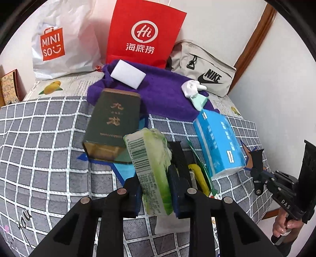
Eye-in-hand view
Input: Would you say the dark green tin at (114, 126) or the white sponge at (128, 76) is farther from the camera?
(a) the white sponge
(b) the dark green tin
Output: a
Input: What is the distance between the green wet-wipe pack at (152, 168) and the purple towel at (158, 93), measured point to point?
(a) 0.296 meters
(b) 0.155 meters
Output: a
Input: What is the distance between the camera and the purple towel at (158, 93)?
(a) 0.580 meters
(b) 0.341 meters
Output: b
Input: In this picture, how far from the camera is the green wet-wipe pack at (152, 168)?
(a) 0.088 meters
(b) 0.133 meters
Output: a
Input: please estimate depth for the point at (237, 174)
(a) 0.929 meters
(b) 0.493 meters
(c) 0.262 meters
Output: c
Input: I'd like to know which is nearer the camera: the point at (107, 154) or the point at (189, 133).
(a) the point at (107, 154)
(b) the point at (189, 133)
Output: a
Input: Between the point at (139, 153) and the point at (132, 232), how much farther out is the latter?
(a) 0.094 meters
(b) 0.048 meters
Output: b
